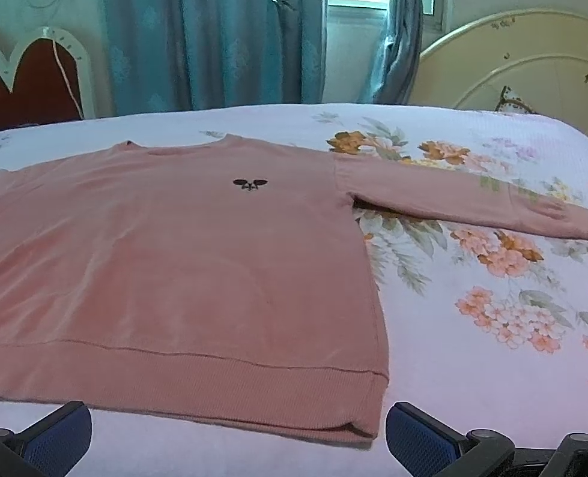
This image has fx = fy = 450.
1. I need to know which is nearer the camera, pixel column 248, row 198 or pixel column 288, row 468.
Pixel column 288, row 468.
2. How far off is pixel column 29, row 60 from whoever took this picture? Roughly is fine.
Roughly 63 inches.
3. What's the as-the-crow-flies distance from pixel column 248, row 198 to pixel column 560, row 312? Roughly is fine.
Roughly 15 inches.
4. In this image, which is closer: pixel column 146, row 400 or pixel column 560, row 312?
Pixel column 146, row 400.
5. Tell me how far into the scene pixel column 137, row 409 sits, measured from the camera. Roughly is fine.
Roughly 11 inches.
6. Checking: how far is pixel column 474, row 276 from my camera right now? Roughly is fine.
Roughly 17 inches.
